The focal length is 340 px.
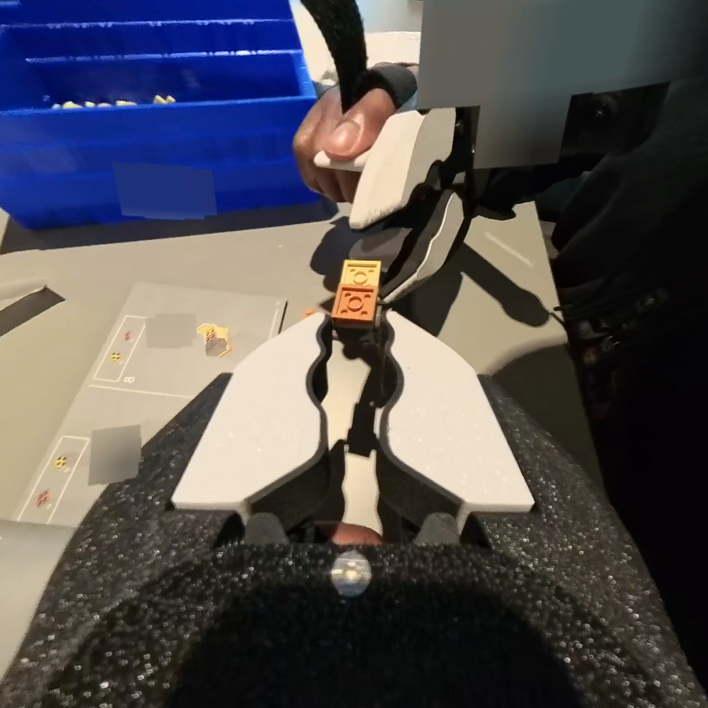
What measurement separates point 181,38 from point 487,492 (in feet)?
1.65

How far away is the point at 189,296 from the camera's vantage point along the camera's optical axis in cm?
27.9

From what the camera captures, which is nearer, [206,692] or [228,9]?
[206,692]

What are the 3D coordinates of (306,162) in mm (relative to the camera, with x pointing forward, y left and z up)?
(213, 31, 123)

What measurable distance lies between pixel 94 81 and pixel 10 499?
0.42 meters

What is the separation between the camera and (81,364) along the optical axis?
250 mm

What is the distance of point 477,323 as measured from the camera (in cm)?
28.7

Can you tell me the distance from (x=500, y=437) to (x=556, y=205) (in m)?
0.45

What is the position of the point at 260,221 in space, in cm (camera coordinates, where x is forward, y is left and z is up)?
(32.6, 9.2, 13.0)

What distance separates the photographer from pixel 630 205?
0.25 meters

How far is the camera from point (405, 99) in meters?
0.15

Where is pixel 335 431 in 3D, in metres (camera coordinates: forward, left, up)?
(0.240, 0.013, -0.054)

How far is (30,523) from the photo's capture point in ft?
0.62

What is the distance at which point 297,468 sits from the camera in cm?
6.9

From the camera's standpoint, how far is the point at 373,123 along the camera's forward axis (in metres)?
0.15

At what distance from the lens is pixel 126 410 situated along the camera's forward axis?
234 mm

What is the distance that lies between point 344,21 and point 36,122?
0.23m

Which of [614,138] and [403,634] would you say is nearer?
[403,634]

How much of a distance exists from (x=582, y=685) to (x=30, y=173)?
1.286 feet

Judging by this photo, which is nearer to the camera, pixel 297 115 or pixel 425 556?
pixel 425 556

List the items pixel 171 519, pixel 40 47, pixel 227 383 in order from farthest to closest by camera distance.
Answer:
pixel 40 47
pixel 227 383
pixel 171 519

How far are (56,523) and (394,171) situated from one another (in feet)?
0.87

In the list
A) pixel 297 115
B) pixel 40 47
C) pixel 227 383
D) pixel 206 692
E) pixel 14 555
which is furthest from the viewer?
pixel 40 47
